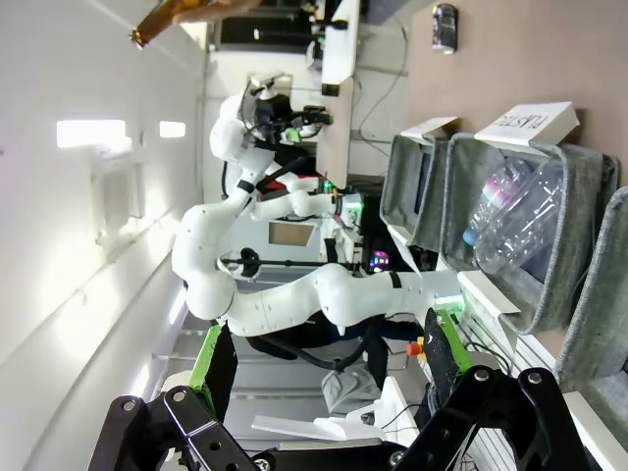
camera range to the surface at column 332, row 152 = 6.6 feet
camera depth of the surface at column 247, row 28 = 15.6 feet
viewer distance to the surface at column 101, row 392 = 7.0 feet
